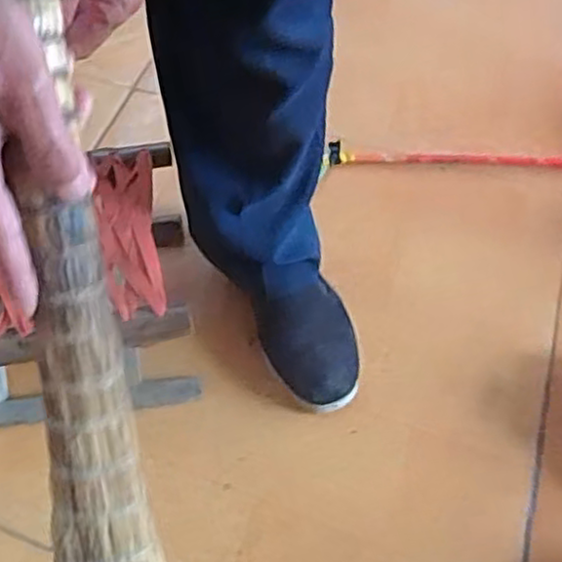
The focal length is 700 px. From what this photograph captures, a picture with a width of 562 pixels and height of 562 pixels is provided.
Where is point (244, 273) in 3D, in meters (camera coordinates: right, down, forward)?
(-0.040, -0.007, 0.708)

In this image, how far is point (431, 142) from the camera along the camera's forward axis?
3.222 ft

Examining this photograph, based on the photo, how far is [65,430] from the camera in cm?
35.5

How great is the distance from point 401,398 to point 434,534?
0.139m

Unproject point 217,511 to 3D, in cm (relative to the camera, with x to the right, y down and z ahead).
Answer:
(-6.5, 22.4, 67.9)

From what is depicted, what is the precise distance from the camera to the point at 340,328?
751 millimetres

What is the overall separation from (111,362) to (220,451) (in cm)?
37.0

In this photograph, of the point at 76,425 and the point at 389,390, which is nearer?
the point at 76,425

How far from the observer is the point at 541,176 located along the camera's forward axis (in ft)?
3.071

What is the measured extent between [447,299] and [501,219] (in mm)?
142

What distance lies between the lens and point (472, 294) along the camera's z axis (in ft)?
2.751

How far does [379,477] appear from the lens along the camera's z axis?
2.317 ft

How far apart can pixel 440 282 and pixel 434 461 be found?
0.736 feet

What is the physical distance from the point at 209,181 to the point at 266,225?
0.072 meters

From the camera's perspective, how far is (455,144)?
97.5cm

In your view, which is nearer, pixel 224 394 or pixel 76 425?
pixel 76 425

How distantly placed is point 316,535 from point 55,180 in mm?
478

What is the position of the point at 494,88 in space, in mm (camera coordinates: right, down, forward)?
(308, -284, 1066)

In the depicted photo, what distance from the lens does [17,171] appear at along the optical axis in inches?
12.43

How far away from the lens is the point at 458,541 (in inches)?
26.56
